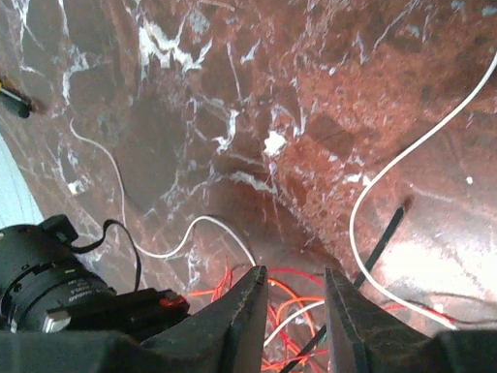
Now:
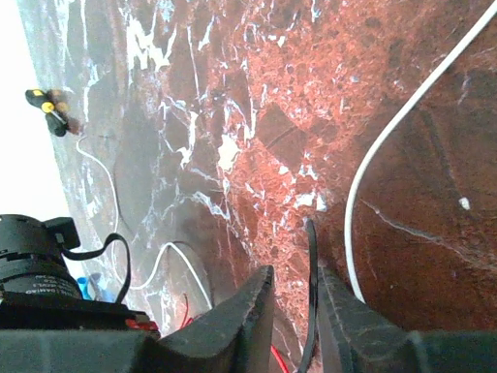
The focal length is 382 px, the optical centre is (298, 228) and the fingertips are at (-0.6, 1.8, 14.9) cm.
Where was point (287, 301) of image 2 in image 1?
[335, 246]
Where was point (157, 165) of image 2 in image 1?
[184, 149]
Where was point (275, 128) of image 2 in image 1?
[325, 129]
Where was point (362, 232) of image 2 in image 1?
[400, 197]
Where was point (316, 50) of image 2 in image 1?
[363, 82]
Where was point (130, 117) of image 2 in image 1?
[143, 107]
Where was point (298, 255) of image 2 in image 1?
[346, 214]
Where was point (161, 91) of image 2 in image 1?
[190, 89]
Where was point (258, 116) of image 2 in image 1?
[308, 120]
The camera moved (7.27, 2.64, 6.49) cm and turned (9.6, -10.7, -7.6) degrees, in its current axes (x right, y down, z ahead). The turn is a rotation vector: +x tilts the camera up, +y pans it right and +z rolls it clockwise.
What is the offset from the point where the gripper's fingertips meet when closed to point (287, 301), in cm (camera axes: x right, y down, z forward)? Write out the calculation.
In image 1: (335, 246)
Lens distortion: small
Corrected for the turn = (335, 246) rotated by (-9.6, 10.7, 7.6) degrees = (404, 323)
Parallax in x = 404 − 287 = 117 px
Pixels from centre = 404 − 298 = 106 px
Depth = (focal length × move right − pixels from centre × move ahead) ÷ parallax = (382 × 7.27 − 106 × 6.49) ÷ 117 = (2777.14 − 687.94) ÷ 117 = 2089.2 ÷ 117 = 17.9 cm
Right of the camera = (x − centre x) × depth ÷ focal length = (287 − 298) × 17.9 ÷ 382 = -0.5 cm
Down from the camera = (y − centre y) × depth ÷ focal length = (301 − 228) × 17.9 ÷ 382 = 3.4 cm
From the fingertips = (right, down, depth) − fingertips = (-0.5, 3.4, 17.9) − (-0.6, 1.8, 14.9) = (0.1, 1.6, 3.0) cm
Would the fingertips close on that exact spot? no
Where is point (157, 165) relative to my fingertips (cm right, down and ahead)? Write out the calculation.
In image 1: (184, 149)
Lens distortion: small
Corrected for the turn = (184, 149) rotated by (-9.6, 10.7, 7.6) degrees = (267, 207)
Parallax in x = 267 − 157 = 110 px
Pixels from centre = 267 − 298 = -31 px
Depth = (focal length × move right − pixels from centre × move ahead) ÷ parallax = (382 × 7.27 − (-31) × 6.49) ÷ 110 = (2777.14 − (-201.19)) ÷ 110 = 2978.33 ÷ 110 = 27.1 cm
Right of the camera = (x − centre x) × depth ÷ focal length = (157 − 298) × 27.1 ÷ 382 = -10.0 cm
Down from the camera = (y − centre y) × depth ÷ focal length = (165 − 228) × 27.1 ÷ 382 = -4.5 cm
From the fingertips = (right, down, depth) − fingertips = (-10.0, -4.5, 27.1) − (-0.6, 1.8, 14.9) = (-9.4, -6.3, 12.2) cm
Would the fingertips close on that exact spot? no
